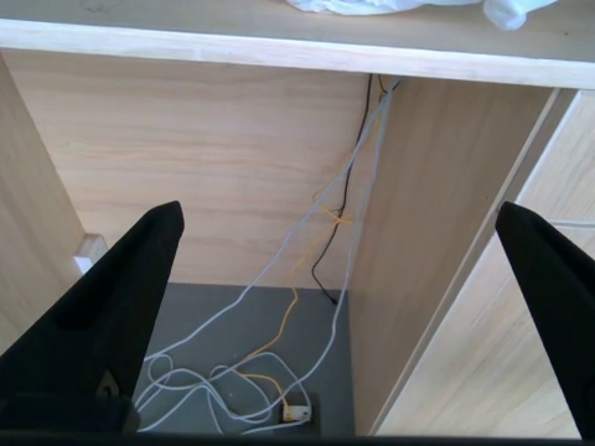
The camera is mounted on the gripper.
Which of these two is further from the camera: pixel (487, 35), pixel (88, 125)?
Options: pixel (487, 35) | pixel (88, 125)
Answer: pixel (88, 125)
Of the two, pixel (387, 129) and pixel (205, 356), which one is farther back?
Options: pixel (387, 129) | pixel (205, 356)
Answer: pixel (205, 356)
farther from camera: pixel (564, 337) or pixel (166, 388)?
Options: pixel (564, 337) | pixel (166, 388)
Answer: pixel (166, 388)
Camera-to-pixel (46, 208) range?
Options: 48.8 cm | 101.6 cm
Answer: 101.6 cm
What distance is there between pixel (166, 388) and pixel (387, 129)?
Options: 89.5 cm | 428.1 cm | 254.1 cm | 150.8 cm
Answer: 89.5 cm
